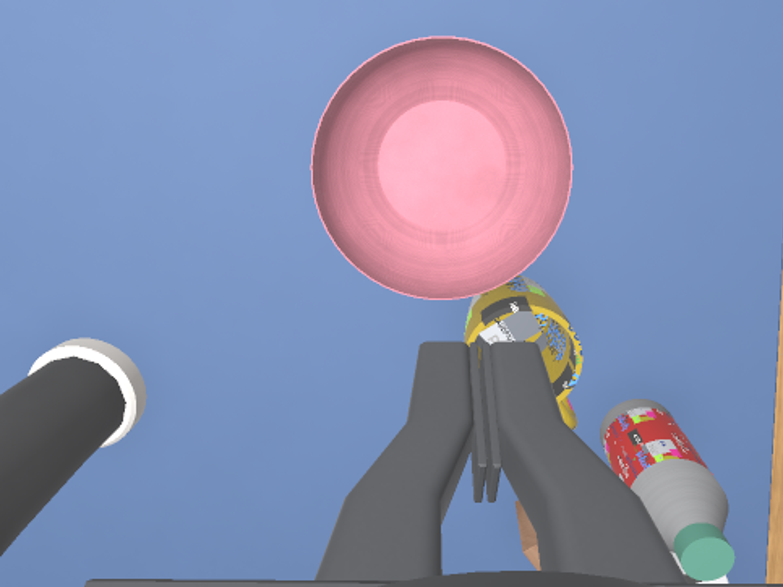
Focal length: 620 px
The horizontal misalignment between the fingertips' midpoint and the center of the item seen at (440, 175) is 1.3 cm.
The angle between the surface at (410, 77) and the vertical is 49 deg.
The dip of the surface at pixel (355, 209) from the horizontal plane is 44 deg.
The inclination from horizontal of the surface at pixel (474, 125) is 0 deg.
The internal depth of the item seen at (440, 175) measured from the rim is 5.4 cm.
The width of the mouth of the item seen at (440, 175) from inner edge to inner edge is 16.2 cm.
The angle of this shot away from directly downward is 18 deg.
